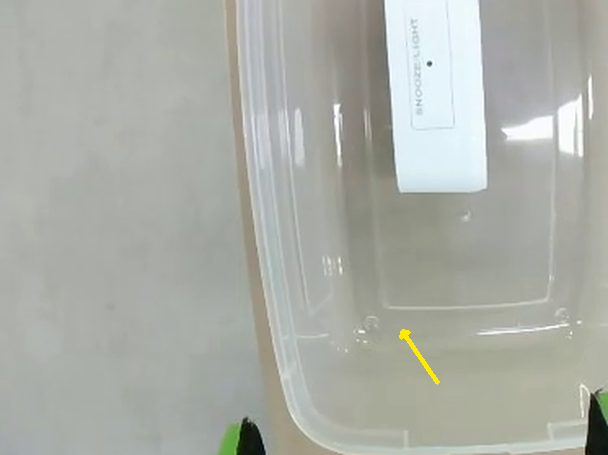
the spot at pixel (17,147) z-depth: 1.40 meters
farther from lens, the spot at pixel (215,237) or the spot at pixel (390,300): The spot at pixel (215,237)
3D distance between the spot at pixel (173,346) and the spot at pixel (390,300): 1.15 meters
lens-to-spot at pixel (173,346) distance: 1.44 meters
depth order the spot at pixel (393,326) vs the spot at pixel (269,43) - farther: The spot at pixel (393,326)
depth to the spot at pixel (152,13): 1.25 meters
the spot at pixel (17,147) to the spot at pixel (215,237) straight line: 0.59 meters
